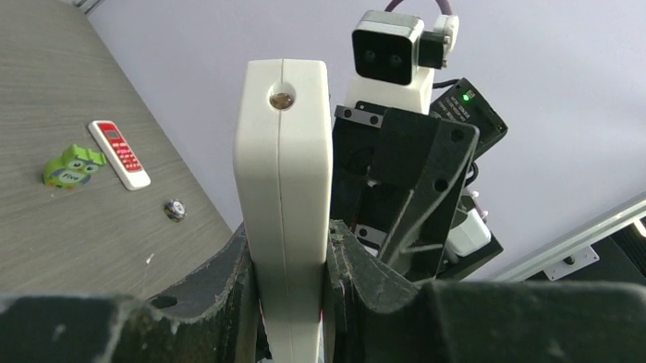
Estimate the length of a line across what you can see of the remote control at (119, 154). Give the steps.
Physical size ~ 13.7 cm
Edge pixels: (97, 120), (141, 188)
Apparent size = sqrt((141 - 97)**2 + (188 - 120)**2) = 81 px
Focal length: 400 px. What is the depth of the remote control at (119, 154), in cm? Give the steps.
Distance = focal length * physical size / apparent size = 400 * 13.7 / 81 = 67.7 cm
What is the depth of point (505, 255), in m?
0.823
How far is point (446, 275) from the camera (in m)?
0.577
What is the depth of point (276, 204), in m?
0.087
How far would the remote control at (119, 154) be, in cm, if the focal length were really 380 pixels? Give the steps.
Distance = focal length * physical size / apparent size = 380 * 13.7 / 81 = 64.3 cm
